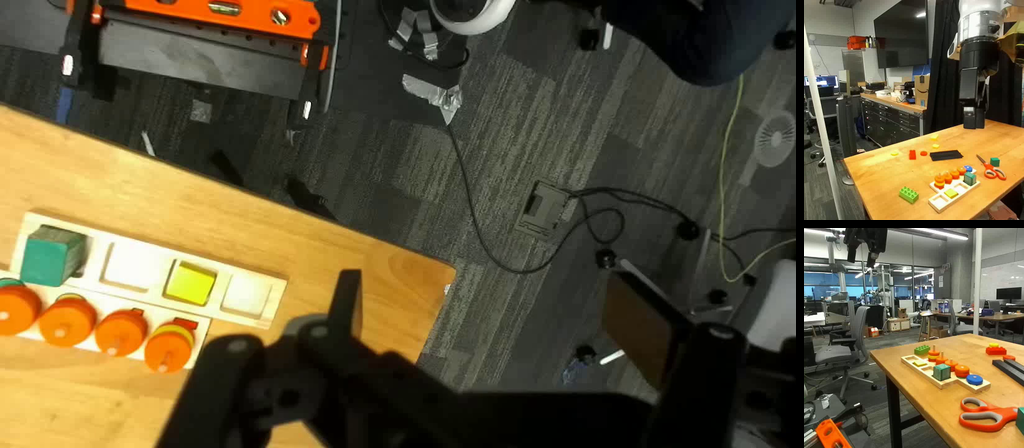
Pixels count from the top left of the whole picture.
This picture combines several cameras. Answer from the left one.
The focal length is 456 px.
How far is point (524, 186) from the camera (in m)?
1.511
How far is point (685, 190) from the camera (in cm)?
172.3
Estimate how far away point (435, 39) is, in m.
0.554
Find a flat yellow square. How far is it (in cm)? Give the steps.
Location: (191, 284)
Endpoints: (169, 277), (211, 291)
Size in the image = sqrt((211 - 169)^2 + (291 - 277)^2) = 44 px
Actual size ≈ 3.8 cm
Depth = focal length * actual size / size in the image = 456 * 3.8 / 44 = 39.4 cm
